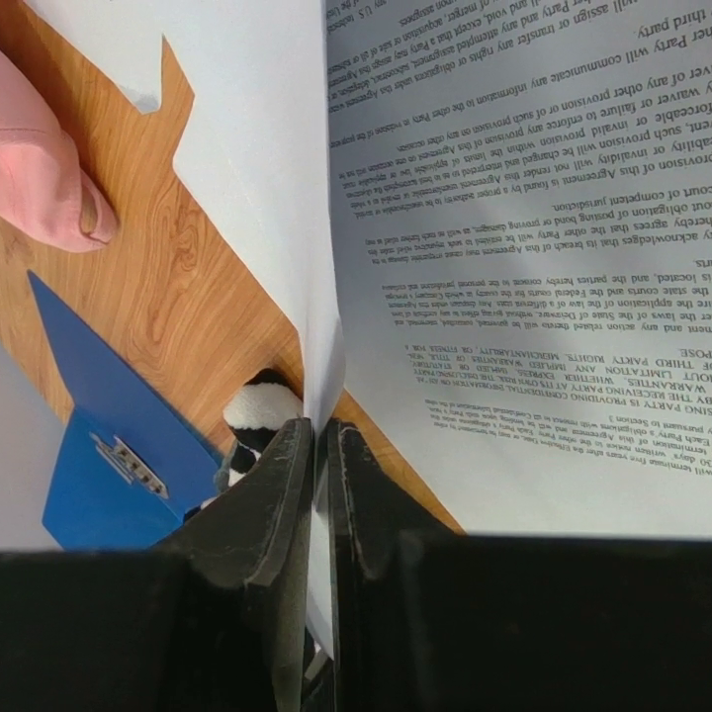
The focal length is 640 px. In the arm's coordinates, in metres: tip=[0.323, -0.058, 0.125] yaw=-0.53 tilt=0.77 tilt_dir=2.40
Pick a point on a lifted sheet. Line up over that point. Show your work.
Lifted sheet: pixel (645, 268)
Spot straight below the gripper: (552, 239)
Error right in the picture ≈ 0.030 m
Error up in the picture ≈ 0.002 m
Picture right, in the arm's axes = (cos(yaw), sin(yaw)) = (cos(-0.53), sin(-0.53)) = (0.863, -0.506)
Picture up, in the arm's axes = (-sin(yaw), cos(yaw)) = (0.506, 0.863)
Move = error right · picture right + error up · picture up = 0.030 · (0.863, -0.506) + 0.002 · (0.506, 0.863) = (0.027, -0.013) m
New position = tip + move = (0.323, -0.058) + (0.027, -0.013) = (0.350, -0.071) m
Length of the move = √(0.027² + (-0.013)²) = 0.030 m
Lined up already (within 0.02 m)? 0.030 ≥ 0.02, so no
